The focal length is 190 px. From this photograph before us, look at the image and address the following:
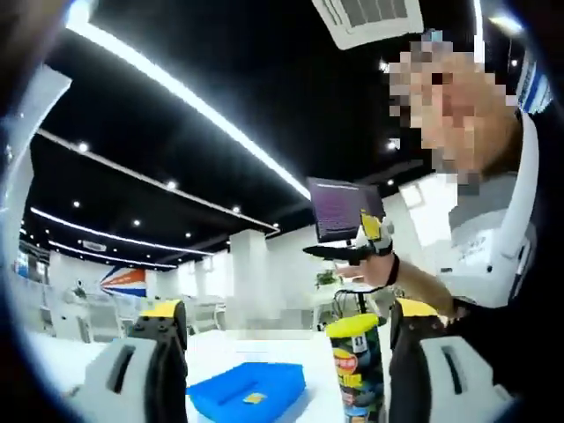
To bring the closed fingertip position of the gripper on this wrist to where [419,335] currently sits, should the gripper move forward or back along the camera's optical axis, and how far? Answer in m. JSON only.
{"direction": "back", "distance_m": 0.071}

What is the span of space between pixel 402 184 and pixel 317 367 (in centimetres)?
517.7

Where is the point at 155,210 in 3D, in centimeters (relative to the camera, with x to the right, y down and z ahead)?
(-281.9, -9.6, 319.7)

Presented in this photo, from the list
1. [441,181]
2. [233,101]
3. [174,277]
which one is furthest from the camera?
[174,277]

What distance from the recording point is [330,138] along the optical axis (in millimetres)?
2669

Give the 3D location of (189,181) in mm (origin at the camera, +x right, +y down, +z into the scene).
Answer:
(-1713, -577, 2827)

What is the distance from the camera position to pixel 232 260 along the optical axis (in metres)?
4.827

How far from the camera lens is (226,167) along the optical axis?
2801mm

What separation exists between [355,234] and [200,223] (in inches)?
157.37

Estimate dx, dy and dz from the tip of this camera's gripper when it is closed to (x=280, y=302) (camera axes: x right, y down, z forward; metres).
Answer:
(-0.229, 2.442, 4.728)

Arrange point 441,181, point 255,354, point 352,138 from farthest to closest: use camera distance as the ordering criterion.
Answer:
point 441,181, point 352,138, point 255,354

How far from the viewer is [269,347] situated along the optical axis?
2.168ft

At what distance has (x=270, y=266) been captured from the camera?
4868 millimetres

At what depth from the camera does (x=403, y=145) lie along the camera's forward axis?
2.965m

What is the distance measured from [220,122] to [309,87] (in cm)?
112.5

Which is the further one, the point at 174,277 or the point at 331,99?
the point at 174,277

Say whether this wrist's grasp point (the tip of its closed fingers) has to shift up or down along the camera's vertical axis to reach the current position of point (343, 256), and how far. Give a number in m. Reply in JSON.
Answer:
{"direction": "down", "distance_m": 0.042}

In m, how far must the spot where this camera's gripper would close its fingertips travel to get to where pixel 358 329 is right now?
0.130

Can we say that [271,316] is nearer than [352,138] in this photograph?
No

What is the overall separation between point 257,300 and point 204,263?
2.779 metres

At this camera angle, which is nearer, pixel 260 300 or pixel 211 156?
pixel 211 156

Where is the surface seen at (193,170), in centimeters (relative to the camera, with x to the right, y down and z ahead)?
(-153.6, -71.1, 265.4)

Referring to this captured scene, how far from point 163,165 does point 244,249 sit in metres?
3.000

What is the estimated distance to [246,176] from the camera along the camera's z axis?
312.1 cm

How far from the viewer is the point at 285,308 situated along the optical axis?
4.738 m

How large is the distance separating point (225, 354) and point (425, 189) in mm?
5484

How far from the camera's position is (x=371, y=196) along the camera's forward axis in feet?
3.934
